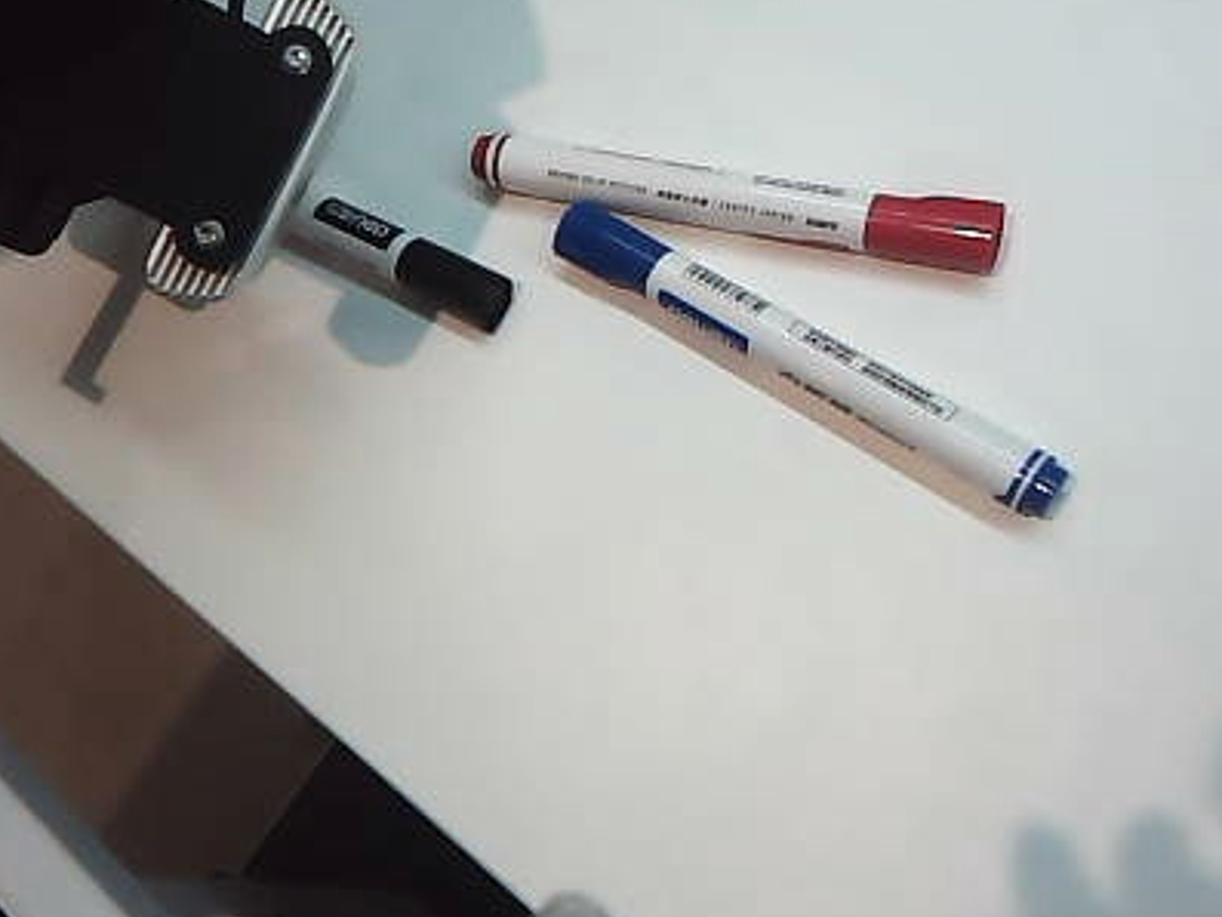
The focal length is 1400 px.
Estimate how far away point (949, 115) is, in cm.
36.0
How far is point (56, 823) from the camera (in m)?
0.413
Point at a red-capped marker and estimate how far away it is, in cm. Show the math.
Location: (918, 229)
Edges: (472, 166), (1003, 240)
Apparent span = sqrt((1003 - 472)^2 + (240 - 166)^2) = 536 px
Physical span ≈ 14.3 cm
Depth = focal length * physical span / apparent span = 1400 * 14.3 / 536 = 37.4 cm
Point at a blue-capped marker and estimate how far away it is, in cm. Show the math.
Location: (595, 241)
Edges: (562, 224), (1056, 495)
Apparent span = sqrt((1056 - 562)^2 + (495 - 224)^2) = 563 px
Physical span ≈ 14.2 cm
Depth = focal length * physical span / apparent span = 1400 * 14.2 / 563 = 35.3 cm
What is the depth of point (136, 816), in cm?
126.4
